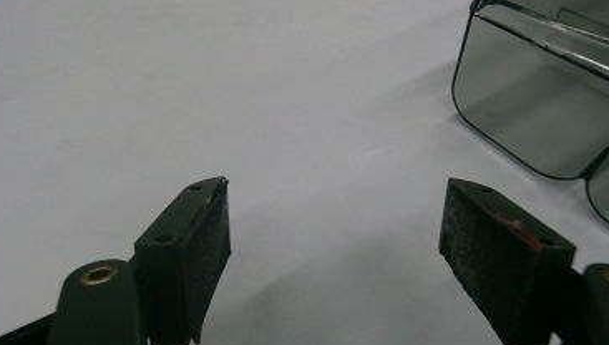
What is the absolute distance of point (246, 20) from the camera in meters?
0.229

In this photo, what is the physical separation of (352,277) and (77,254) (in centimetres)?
10.1

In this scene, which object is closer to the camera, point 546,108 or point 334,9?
point 546,108

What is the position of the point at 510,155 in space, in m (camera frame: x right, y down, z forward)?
(0.084, -0.007, 0.147)

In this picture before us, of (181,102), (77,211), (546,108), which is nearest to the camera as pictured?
(546,108)

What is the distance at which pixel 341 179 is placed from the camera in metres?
0.145

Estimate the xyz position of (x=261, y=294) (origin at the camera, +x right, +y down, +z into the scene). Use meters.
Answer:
(-0.014, 0.040, 0.117)

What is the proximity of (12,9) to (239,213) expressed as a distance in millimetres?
263

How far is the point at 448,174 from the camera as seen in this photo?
0.142 m

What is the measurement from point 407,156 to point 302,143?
45mm

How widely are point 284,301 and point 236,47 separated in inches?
6.02

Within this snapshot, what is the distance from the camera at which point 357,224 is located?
0.131 meters

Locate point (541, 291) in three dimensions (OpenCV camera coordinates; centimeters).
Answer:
(4.3, 2.1, 6.4)

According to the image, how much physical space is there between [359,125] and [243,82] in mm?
68

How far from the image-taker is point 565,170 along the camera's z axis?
129mm

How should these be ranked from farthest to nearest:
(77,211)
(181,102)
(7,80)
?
1. (7,80)
2. (181,102)
3. (77,211)

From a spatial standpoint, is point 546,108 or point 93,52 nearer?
point 546,108

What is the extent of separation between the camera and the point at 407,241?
0.125 m

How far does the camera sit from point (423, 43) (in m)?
0.200

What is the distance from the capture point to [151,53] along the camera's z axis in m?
0.213

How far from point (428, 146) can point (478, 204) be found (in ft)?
0.252

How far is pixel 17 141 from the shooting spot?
0.172 m

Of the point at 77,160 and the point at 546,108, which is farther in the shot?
the point at 77,160
